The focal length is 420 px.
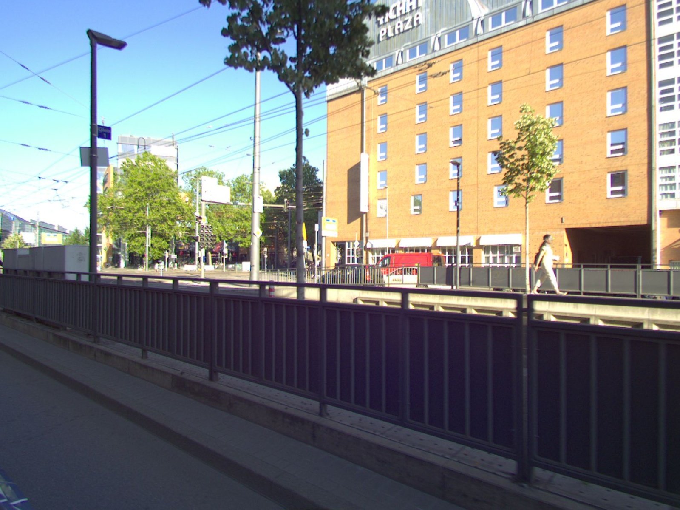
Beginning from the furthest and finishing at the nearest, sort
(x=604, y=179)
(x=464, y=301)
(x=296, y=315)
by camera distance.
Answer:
1. (x=604, y=179)
2. (x=464, y=301)
3. (x=296, y=315)

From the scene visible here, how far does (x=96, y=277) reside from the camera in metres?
5.77

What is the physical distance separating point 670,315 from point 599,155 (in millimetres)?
24971

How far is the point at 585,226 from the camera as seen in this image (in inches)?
1211

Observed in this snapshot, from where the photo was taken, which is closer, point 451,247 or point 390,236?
point 451,247

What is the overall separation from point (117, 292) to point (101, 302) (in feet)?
1.54

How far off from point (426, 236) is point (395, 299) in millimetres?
26035

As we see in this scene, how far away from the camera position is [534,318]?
11.0 m

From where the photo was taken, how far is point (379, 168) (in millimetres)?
42363

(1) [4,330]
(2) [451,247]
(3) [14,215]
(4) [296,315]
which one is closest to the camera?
(1) [4,330]

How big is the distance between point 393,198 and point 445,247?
7229 mm

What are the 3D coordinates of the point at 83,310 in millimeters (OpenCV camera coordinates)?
(-3773, 789, 6080)

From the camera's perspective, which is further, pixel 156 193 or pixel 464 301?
pixel 156 193

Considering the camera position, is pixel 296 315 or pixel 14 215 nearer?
pixel 296 315

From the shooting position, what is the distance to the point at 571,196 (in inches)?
1236

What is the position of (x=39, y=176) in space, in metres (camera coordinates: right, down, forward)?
(-17.54, -4.44, 23.93)

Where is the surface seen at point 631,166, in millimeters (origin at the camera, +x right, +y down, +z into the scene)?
(19346, -5707, 29114)

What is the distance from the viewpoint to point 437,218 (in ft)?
125

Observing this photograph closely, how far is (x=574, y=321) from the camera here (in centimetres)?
1042

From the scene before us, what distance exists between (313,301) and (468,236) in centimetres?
2373

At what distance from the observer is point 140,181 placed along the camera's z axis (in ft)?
227

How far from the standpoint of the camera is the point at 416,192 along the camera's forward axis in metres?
39.7

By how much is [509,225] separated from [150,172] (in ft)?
210
